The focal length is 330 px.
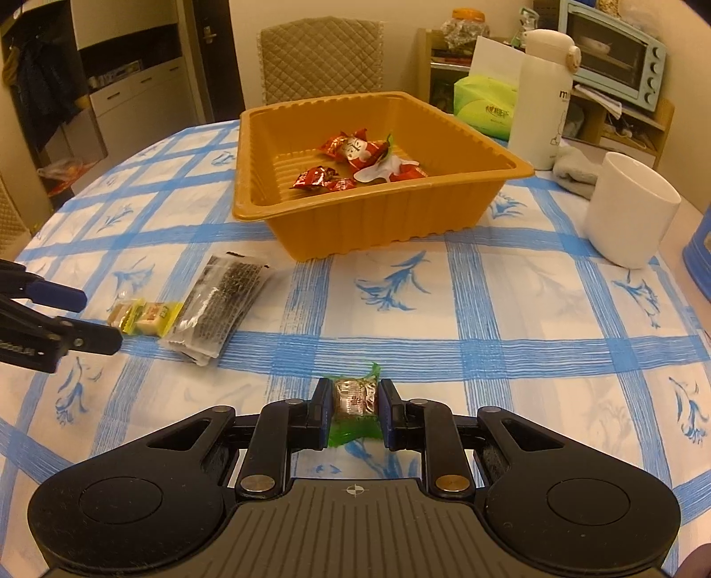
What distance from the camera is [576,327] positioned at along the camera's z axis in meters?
0.198

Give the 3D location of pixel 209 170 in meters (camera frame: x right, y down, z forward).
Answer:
(-0.195, -0.184, 0.388)

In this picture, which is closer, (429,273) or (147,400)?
(147,400)

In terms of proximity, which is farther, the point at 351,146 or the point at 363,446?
the point at 351,146

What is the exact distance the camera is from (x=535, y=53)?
25.9cm

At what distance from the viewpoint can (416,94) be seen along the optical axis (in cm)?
113.8

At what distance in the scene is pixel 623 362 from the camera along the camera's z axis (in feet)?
0.571

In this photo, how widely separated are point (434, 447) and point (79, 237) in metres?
0.472

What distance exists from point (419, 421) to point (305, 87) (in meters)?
1.222

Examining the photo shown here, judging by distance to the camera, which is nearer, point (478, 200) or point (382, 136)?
point (478, 200)

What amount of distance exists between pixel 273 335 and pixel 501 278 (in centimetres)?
16.8

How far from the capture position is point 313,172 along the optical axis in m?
0.315

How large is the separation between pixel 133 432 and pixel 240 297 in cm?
11.4

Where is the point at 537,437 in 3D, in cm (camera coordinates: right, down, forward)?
(4.6, 3.3, 7.0)

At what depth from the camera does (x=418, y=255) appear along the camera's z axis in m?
0.250

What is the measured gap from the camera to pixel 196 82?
233.0 cm

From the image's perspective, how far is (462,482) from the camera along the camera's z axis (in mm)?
57

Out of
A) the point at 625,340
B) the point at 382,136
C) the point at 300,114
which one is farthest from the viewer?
the point at 382,136

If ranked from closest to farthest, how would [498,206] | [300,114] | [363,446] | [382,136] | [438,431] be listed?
1. [438,431]
2. [363,446]
3. [498,206]
4. [300,114]
5. [382,136]

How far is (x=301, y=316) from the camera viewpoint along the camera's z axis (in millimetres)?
216

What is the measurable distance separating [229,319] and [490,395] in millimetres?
161

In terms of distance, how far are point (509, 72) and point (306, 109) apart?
1.032ft

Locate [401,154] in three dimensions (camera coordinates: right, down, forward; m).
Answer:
(0.058, -0.191, 0.381)
